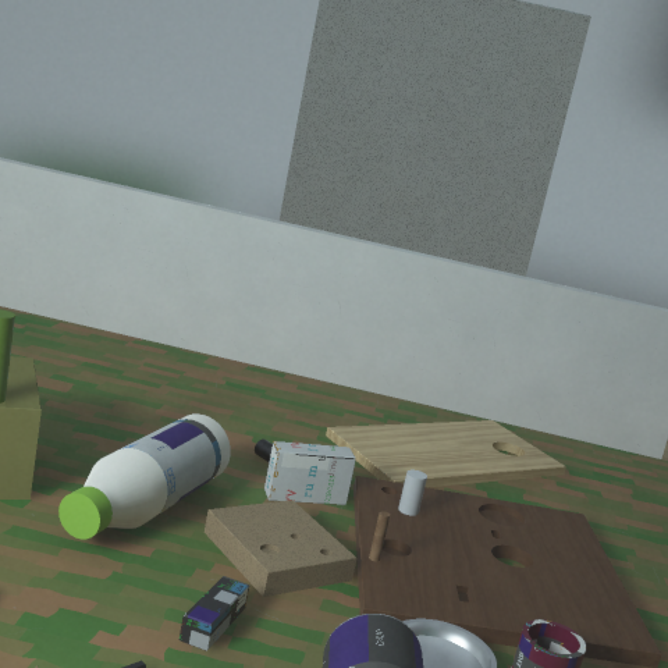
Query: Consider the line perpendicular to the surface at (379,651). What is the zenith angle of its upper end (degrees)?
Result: 6
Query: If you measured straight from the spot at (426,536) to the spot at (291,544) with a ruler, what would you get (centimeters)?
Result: 11.5
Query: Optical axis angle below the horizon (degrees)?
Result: 15
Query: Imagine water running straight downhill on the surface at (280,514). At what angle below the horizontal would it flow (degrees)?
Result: 0
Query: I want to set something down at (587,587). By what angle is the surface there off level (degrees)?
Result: 0
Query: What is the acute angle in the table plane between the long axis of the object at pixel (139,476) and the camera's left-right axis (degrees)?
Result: 68
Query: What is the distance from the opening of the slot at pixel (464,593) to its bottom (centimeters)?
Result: 0.5
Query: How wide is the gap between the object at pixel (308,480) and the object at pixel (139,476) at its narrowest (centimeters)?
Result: 3.1
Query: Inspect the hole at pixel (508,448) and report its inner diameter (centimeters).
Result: 3.2
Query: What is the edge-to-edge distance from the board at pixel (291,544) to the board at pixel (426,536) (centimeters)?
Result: 0.4
